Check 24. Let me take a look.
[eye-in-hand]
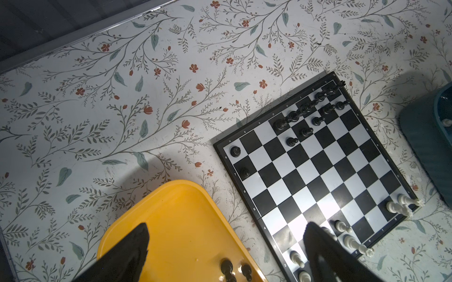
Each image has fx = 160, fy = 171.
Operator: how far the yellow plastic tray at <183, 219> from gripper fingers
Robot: 207mm
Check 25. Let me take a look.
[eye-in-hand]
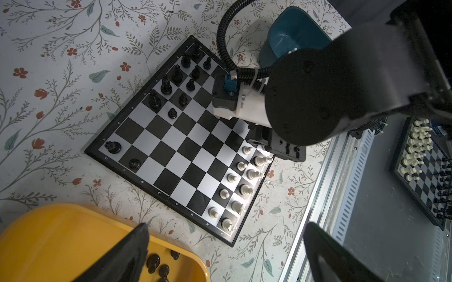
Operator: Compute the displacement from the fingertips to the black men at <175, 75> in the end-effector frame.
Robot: 90mm left, 57mm up, 258mm forward
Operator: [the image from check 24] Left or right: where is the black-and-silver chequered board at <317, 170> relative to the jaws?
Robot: Right
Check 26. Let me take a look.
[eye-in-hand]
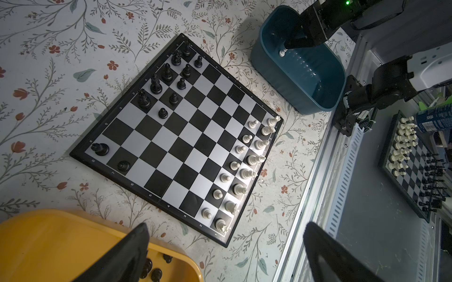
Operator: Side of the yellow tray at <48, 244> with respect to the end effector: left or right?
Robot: Left
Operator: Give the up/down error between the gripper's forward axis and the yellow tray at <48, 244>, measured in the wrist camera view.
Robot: 126mm down
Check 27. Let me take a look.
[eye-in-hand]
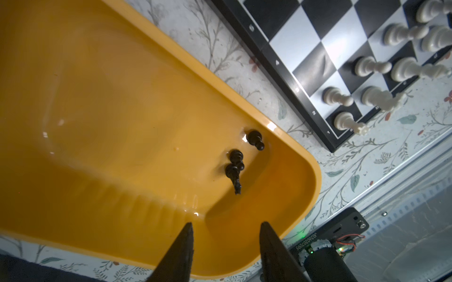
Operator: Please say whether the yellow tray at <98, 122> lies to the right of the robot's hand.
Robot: No
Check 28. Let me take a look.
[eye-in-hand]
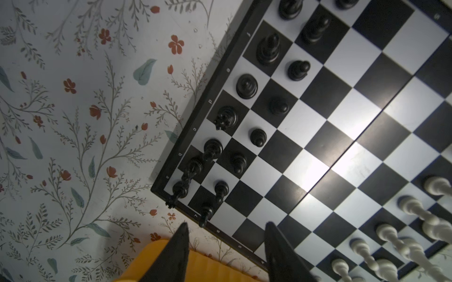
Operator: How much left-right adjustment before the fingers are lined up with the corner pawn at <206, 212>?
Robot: 20mm left
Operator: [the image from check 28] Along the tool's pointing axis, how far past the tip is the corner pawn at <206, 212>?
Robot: 63mm
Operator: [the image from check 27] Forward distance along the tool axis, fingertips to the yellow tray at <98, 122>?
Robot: 78mm
